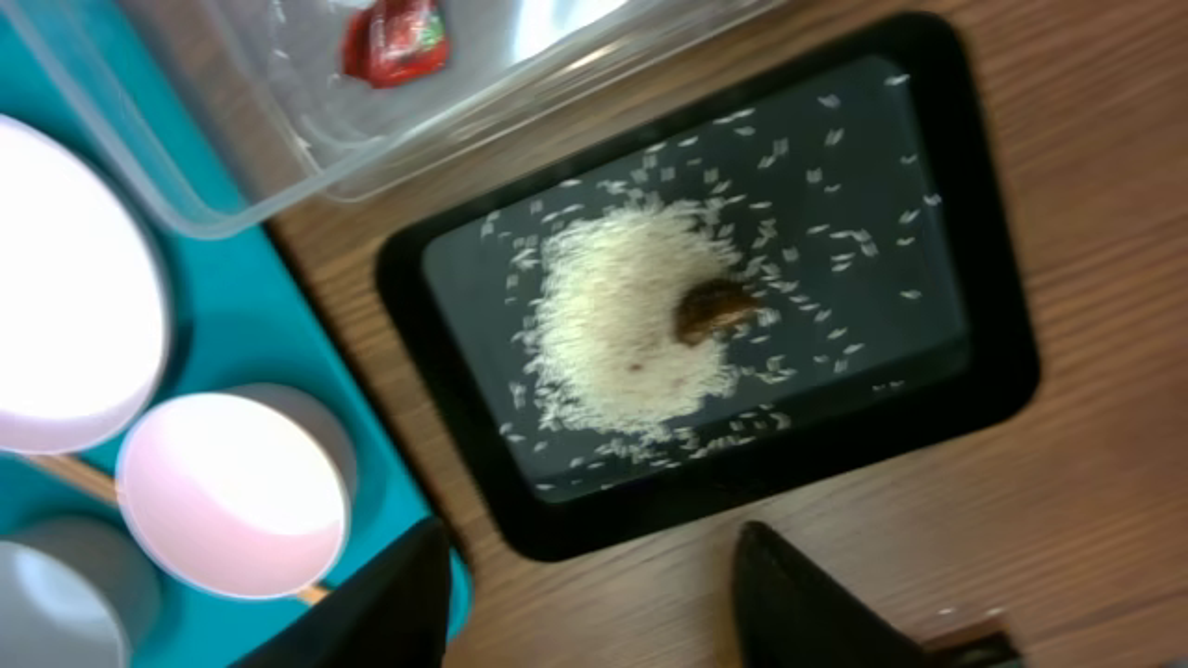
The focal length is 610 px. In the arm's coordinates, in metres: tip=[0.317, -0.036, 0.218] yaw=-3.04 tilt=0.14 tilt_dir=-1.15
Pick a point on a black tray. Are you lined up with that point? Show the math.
Black tray: pixel (947, 377)
Spot straight below the gripper: (611, 275)
Error right in the image ≈ 0.176 m
Error up in the image ≈ -0.050 m
Image right, in the arm's axes = (cos(yaw), sin(yaw)) = (cos(-3.04), sin(-3.04)) = (-0.995, -0.101)
Image up, in the arm's axes = (-sin(yaw), cos(yaw)) = (0.101, -0.995)
Move = error right * image right + error up * image up = 0.176 * (-0.995, -0.101) + (-0.050) * (0.101, -0.995) = (-0.180, 0.032) m
Goal = tip + move = (0.317, -0.036) + (-0.180, 0.032) = (0.137, -0.004) m
Distance to move = sqrt((-0.180)^2 + 0.032^2) = 0.183 m
Lined up (within 0.02 m)? 0.183 >= 0.02, so no
